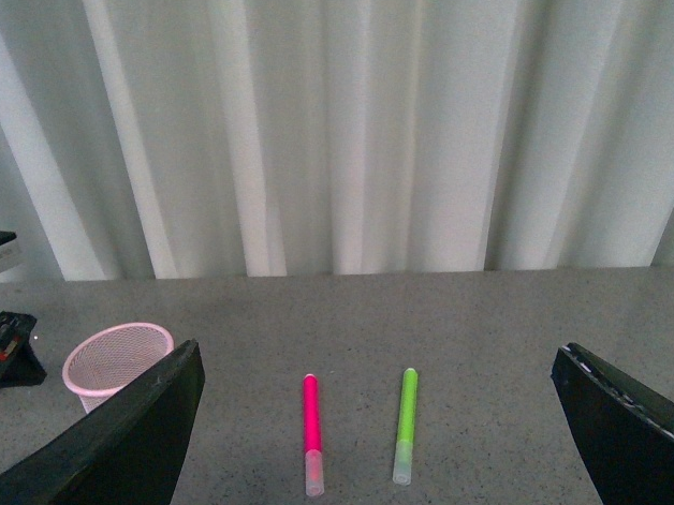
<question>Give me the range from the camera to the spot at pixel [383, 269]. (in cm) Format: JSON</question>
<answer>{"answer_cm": 70.5}</answer>
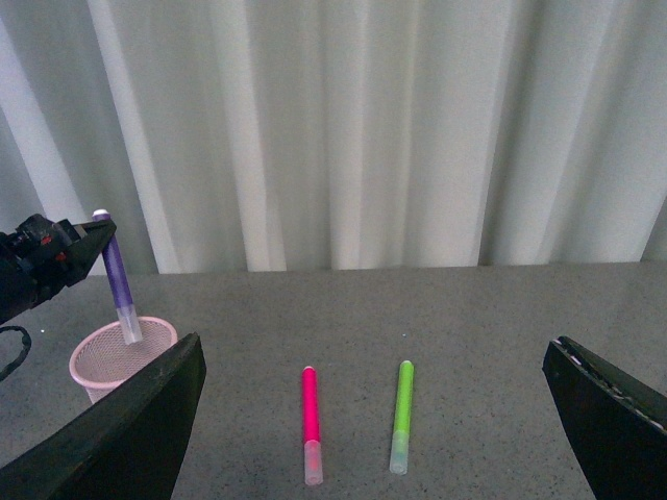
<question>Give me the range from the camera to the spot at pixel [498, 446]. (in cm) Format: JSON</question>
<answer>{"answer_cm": 39.3}</answer>
